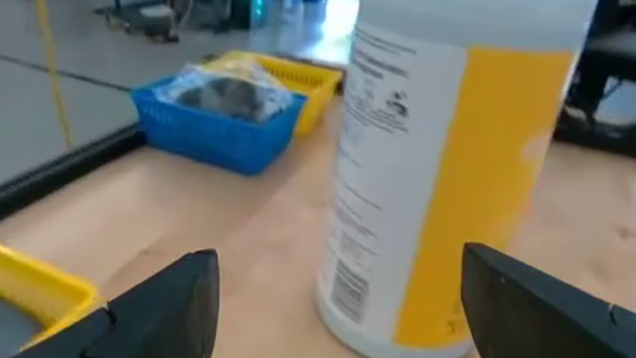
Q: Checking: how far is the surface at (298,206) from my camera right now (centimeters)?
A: 43.9 centimeters
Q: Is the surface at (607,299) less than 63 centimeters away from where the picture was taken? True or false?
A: True
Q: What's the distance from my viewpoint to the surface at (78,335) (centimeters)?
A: 6.4 centimeters
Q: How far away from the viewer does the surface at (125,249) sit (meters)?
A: 0.360 meters
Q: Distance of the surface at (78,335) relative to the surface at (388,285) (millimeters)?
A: 214 millimeters
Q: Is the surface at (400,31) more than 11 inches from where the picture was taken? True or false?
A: False
